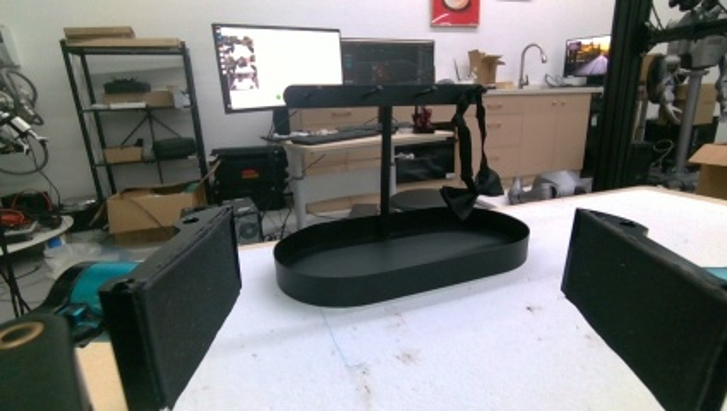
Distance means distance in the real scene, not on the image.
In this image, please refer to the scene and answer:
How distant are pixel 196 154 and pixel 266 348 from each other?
9.624ft

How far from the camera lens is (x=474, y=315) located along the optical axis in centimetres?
32.0

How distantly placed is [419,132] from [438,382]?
170.8cm

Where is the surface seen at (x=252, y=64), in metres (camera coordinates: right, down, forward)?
(-0.497, -0.634, 1.662)

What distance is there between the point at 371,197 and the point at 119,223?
1582 mm

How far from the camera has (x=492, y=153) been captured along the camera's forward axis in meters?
3.193

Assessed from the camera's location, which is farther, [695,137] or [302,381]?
[695,137]

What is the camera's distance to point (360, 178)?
2.185 m

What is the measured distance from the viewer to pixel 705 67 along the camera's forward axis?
10.570 feet

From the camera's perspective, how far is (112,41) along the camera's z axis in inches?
97.02

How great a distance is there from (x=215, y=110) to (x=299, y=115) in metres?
0.789

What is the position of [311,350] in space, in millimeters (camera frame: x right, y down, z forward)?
(-40, 110, 283)

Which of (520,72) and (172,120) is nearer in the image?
(172,120)

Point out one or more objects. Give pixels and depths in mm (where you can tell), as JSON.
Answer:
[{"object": "small black bow", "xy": [467, 196], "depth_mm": 498}, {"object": "tray", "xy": [403, 264]}]

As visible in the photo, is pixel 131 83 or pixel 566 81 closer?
pixel 131 83

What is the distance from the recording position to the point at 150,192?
2.595 meters

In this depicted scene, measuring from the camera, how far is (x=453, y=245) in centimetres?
47.0

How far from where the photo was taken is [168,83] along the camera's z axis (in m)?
2.887
